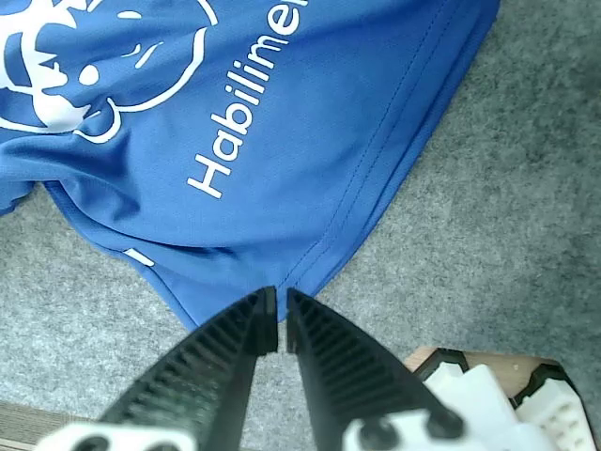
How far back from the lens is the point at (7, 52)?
Roughly 19.1 cm from the viewpoint.

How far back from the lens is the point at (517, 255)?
Roughly 21.3 cm from the viewpoint.

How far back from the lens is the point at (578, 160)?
Roughly 19.8 cm from the viewpoint.

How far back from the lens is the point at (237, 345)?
Roughly 10.4 cm from the viewpoint.

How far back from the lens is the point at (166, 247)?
Roughly 22.3 cm from the viewpoint.

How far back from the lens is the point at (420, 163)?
Roughly 20.7 cm from the viewpoint.

